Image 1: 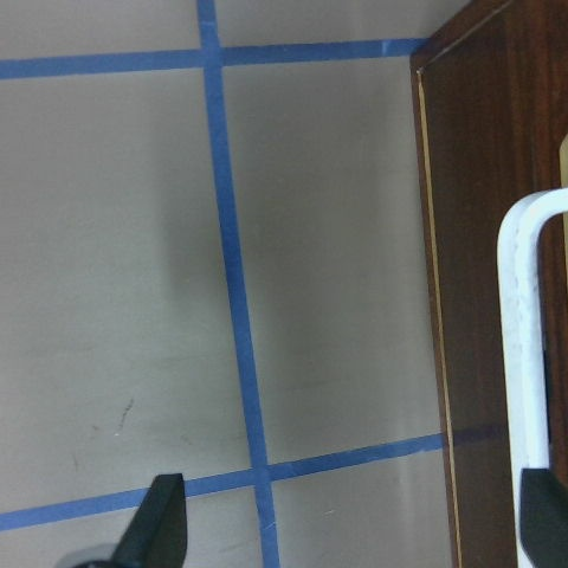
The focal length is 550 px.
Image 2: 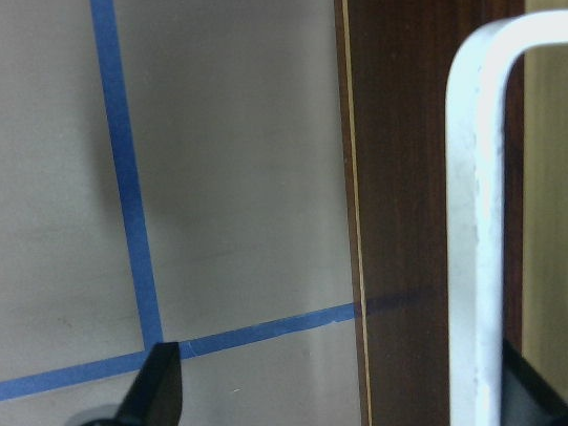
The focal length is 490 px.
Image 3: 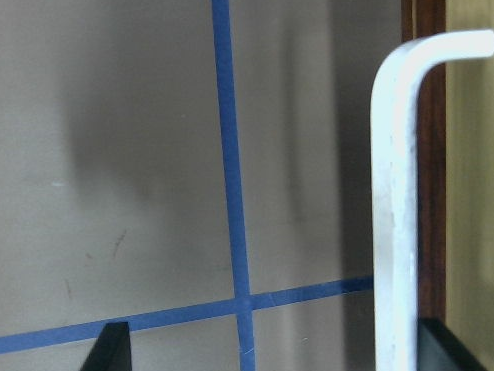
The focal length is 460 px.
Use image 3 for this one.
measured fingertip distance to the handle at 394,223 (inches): 2
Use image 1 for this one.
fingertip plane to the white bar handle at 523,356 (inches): 1
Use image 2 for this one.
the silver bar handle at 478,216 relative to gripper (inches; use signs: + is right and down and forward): [1, -2, -1]
